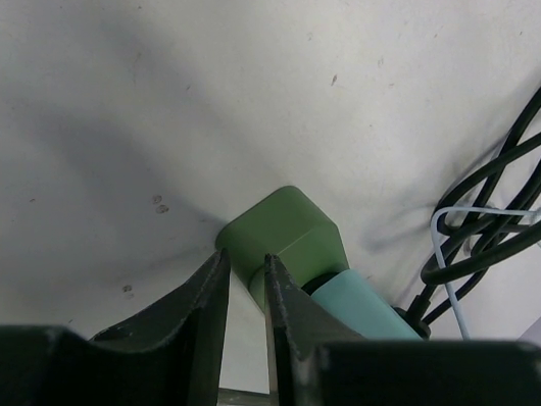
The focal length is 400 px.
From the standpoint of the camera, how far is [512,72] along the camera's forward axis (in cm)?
22.5

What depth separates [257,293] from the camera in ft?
0.531

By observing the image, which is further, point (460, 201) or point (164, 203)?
point (460, 201)

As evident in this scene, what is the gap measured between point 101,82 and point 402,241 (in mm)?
210

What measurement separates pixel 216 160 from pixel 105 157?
0.041 m

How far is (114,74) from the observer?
117 millimetres

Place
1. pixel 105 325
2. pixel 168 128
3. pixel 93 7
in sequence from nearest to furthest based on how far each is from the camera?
pixel 93 7 → pixel 168 128 → pixel 105 325

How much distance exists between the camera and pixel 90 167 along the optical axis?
0.127 metres

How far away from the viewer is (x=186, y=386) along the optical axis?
6.4 cm

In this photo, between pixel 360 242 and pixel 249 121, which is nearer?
pixel 249 121

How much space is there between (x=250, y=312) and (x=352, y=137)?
0.107 meters

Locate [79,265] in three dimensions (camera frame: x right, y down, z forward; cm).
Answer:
(-7.0, 2.3, 14.4)

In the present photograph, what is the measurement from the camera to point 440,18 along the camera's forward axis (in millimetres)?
174

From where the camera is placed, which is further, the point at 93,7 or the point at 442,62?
the point at 442,62

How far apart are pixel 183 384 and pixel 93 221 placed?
0.303 feet

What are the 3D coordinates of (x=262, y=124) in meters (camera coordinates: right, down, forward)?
(-0.003, -0.030, 0.154)

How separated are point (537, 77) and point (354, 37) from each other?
0.503ft

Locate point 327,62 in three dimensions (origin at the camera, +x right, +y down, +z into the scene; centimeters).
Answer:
(2.2, -5.4, 15.5)

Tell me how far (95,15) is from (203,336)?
88 millimetres

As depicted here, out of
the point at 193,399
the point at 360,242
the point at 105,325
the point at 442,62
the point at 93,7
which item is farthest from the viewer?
the point at 360,242

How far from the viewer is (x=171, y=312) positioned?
86mm

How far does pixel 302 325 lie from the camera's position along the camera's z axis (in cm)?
8.0

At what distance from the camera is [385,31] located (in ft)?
0.530
